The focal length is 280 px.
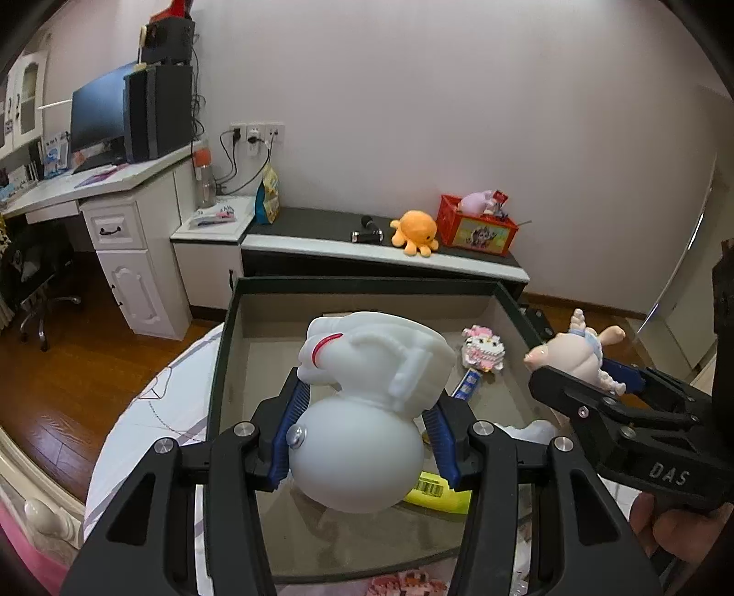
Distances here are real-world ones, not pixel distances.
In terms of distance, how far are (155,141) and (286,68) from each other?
0.58 meters

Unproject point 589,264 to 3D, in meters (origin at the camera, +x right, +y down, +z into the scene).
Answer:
(1.574, -0.255, 1.461)

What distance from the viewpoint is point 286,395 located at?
94 mm

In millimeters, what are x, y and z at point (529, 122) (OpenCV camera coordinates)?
(789, -839, 942)

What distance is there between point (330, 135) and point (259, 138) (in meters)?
0.30

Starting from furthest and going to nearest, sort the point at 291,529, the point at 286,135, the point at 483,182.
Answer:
the point at 483,182, the point at 286,135, the point at 291,529

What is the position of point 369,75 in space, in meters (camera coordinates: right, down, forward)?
(0.034, -0.902, 0.859)

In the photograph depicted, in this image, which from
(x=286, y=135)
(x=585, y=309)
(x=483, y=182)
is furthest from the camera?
(x=585, y=309)

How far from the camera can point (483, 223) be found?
1074 mm

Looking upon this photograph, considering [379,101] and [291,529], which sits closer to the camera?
[291,529]

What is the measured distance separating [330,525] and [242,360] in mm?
155

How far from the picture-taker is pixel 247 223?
3.271ft

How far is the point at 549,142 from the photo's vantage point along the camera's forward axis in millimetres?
994

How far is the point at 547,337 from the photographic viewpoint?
1.38 meters

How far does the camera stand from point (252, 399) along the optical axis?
0.689 ft

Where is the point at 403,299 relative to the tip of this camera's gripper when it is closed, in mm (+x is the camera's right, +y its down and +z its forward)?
(44, -37, 154)

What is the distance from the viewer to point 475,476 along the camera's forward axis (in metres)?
0.06

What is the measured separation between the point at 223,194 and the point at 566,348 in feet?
4.51

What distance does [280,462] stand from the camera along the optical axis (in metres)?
0.07

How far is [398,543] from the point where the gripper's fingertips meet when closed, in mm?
132

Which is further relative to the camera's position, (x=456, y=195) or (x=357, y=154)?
(x=456, y=195)

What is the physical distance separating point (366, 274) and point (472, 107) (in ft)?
2.86

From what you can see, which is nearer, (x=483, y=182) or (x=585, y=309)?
(x=483, y=182)

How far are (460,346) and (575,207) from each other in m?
1.57

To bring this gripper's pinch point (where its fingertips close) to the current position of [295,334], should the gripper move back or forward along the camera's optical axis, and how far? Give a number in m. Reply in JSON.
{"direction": "forward", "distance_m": 0.137}

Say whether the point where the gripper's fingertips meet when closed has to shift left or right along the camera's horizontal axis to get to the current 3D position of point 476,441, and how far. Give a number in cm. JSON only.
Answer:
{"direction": "right", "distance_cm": 3.4}

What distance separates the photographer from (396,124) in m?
1.00
